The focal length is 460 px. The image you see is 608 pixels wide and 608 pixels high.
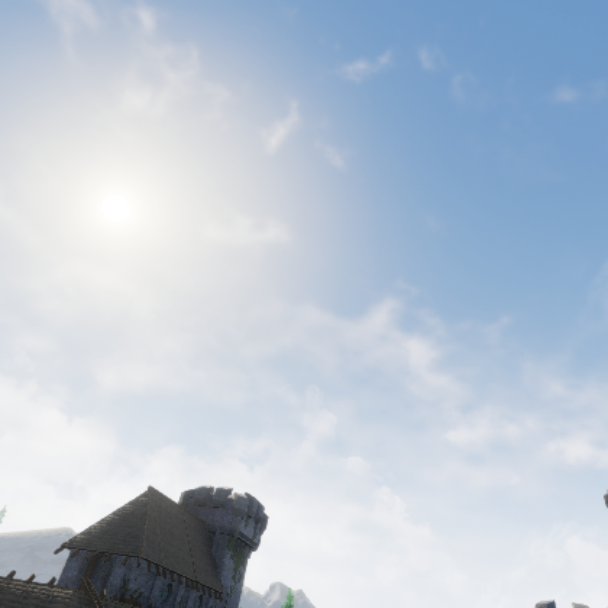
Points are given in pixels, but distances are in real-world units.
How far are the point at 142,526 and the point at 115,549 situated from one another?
2381 mm

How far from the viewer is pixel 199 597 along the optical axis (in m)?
44.1

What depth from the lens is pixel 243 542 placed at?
2040 inches

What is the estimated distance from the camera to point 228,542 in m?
49.6

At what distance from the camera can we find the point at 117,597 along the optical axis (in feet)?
105

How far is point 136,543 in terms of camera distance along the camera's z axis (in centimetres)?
3654

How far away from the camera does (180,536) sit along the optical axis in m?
43.5

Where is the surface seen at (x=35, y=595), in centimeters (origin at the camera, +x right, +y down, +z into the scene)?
(-1501, 1605, 2812)

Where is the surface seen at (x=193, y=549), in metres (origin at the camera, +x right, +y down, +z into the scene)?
(-10.00, 21.86, 44.89)

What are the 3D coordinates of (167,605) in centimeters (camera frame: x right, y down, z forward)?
(-1069, 2331, 3930)

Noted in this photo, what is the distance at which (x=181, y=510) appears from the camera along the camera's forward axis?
152 ft

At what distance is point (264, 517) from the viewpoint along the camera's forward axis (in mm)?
56027

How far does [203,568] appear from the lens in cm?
4518
